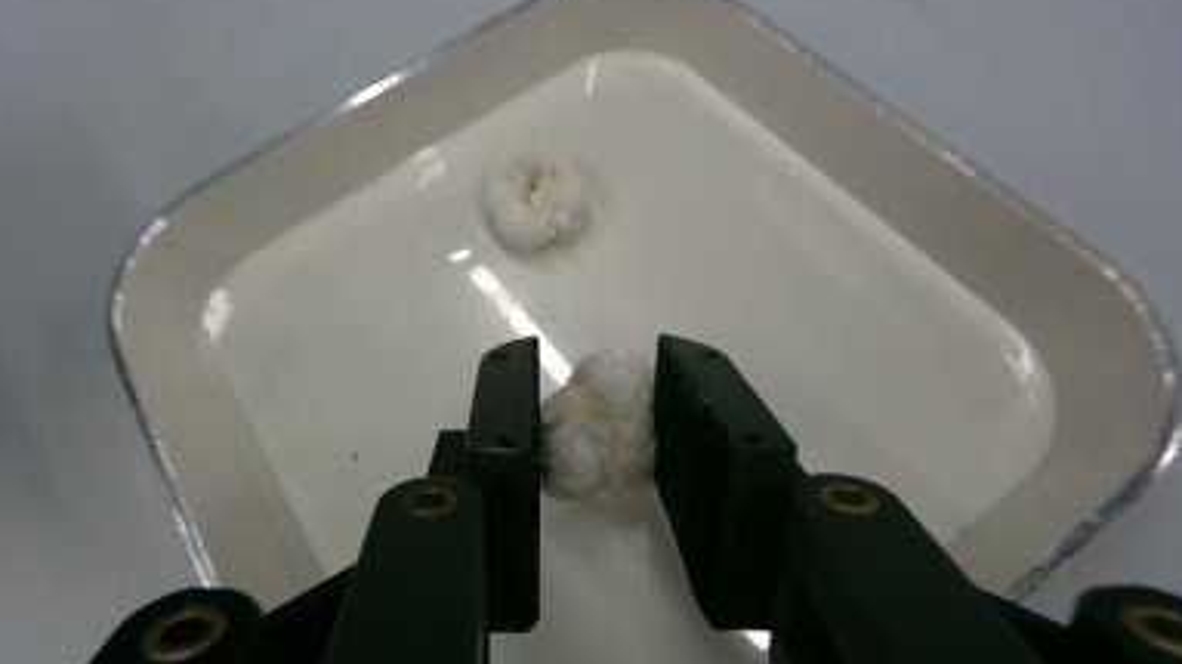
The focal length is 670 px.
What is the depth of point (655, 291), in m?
0.136
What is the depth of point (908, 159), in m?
0.128
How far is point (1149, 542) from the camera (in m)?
0.107
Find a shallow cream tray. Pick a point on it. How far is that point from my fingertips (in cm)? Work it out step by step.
Where the fingertips would meet: pixel (594, 400), depth ≈ 11.2 cm
Shallow cream tray: pixel (945, 344), depth ≈ 12.3 cm
Forward = object depth − fingertip depth = 12.3 − 11.2 = 1.1 cm
Right of the fingertips ≈ 6.6 cm
Down from the fingertips ≈ -0.9 cm
Straight-line distance = √(forward² + right² + down²) = √(1.1² + 6.6² + (-0.9)²) = 6.8 cm
